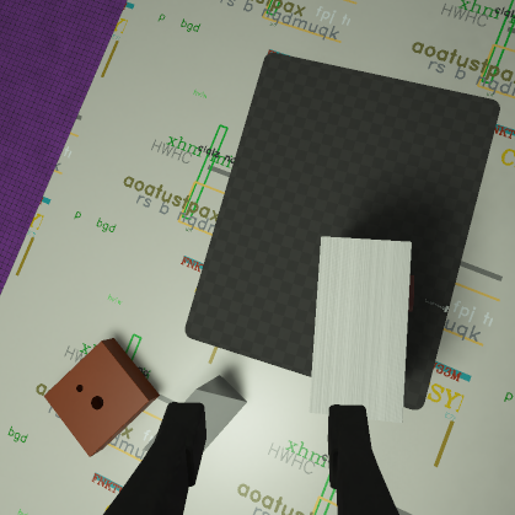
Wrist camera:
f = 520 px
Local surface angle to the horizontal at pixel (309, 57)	4°
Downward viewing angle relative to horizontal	77°
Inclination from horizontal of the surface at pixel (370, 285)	0°
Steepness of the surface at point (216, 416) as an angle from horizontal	62°
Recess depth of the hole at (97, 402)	2 cm
